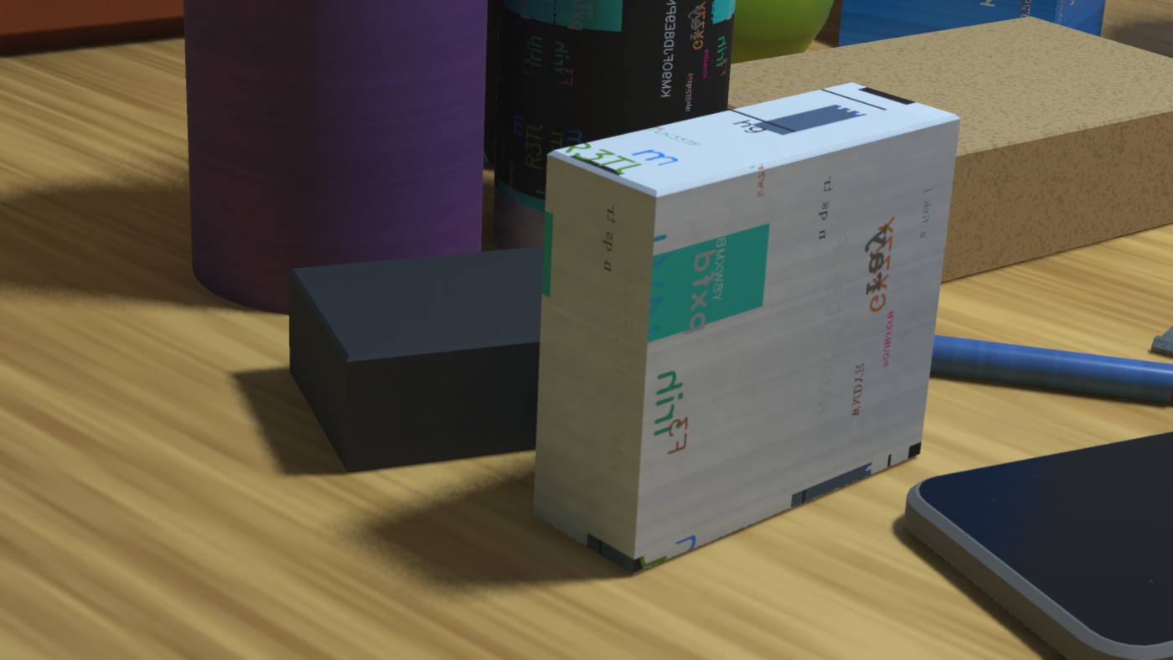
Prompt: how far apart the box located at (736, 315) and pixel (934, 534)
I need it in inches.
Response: 2.2 inches

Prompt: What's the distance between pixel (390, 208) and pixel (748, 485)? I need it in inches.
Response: 4.9 inches

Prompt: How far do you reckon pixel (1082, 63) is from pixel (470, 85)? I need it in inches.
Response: 7.9 inches

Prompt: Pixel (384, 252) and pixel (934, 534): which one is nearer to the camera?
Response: pixel (934, 534)

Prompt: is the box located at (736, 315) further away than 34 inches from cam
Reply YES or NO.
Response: NO

